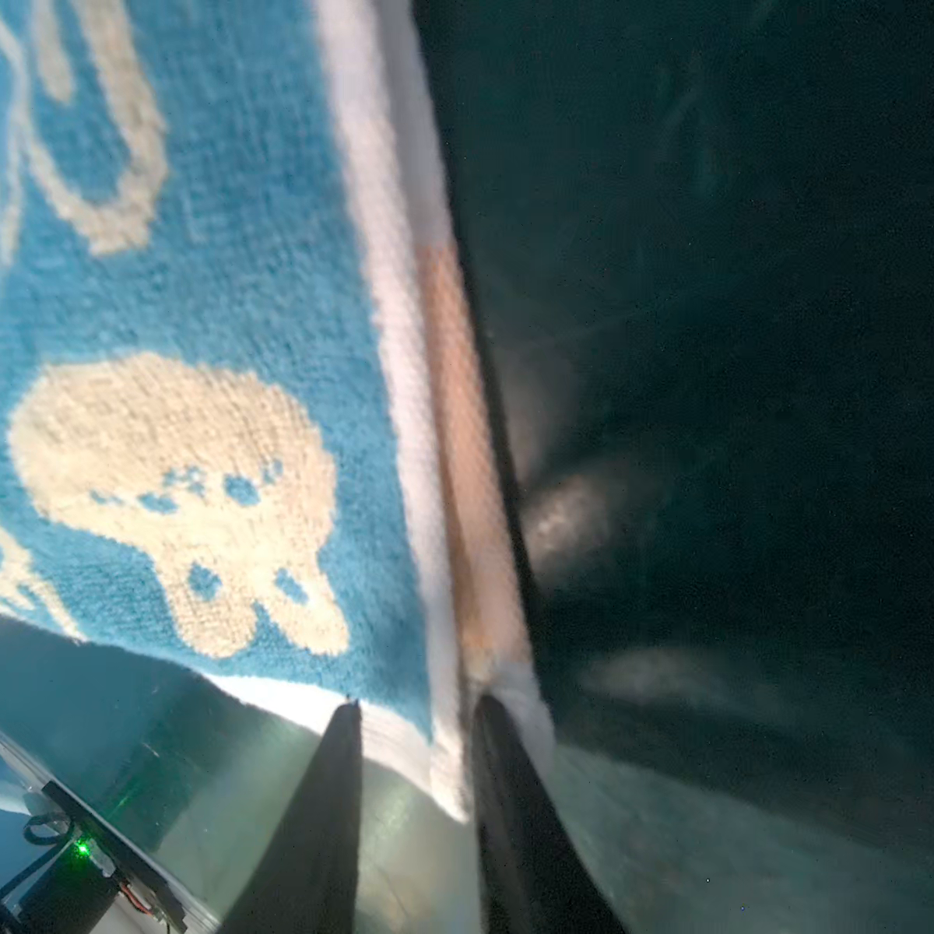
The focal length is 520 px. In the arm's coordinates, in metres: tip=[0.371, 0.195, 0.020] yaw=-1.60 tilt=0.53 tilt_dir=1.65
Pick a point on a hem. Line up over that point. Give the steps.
Hem: pixel (445, 753)
Going straight down, the gripper lands at: (406, 728)
Gap right in the image ≈ 0.008 m
Gap up in the image ≈ -0.002 m
Image right, in the arm's axes = (cos(yaw), sin(yaw)) = (cos(-1.60), sin(-1.60)) = (-0.029, -1.000)
Image up, in the arm's axes = (-sin(yaw), cos(yaw)) = (1.000, -0.029)
Move = gap right * image right + gap up * image up = 0.008 * (-0.029, -1.000) + (-0.002) * (1.000, -0.029) = (-0.002, -0.008) m
Target = tip + move = (0.371, 0.195) + (-0.002, -0.008) = (0.369, 0.187) m
Distance to move = sqrt((-0.002)^2 + (-0.008)^2) = 0.008 m
Lined up before moving (within 0.02 m)? 0.008 < 0.02, so yes
